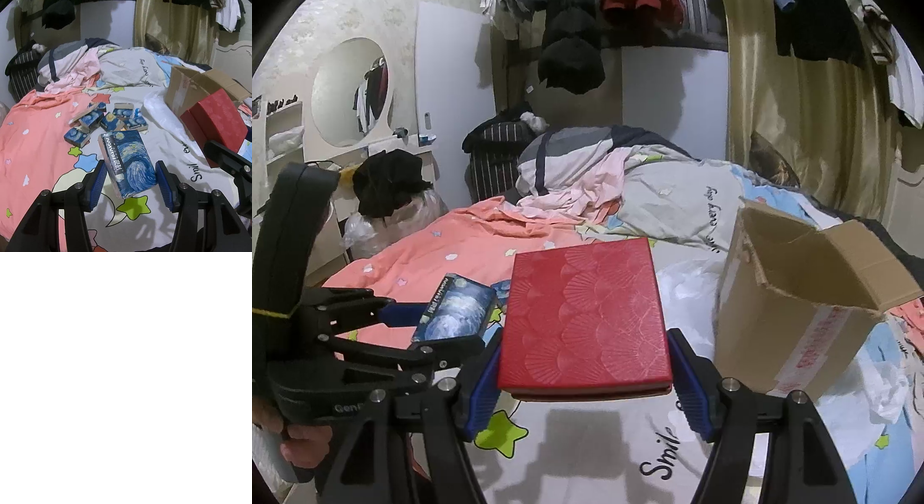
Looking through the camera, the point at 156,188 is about 0.22 meters away.
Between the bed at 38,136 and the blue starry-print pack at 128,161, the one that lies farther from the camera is the bed.
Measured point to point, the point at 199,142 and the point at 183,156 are 0.20 meters apart.
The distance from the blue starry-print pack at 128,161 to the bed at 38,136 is 0.37 meters.
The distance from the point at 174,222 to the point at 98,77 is 0.65 meters.
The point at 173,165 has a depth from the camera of 0.26 meters.
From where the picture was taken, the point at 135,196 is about 0.21 meters away.
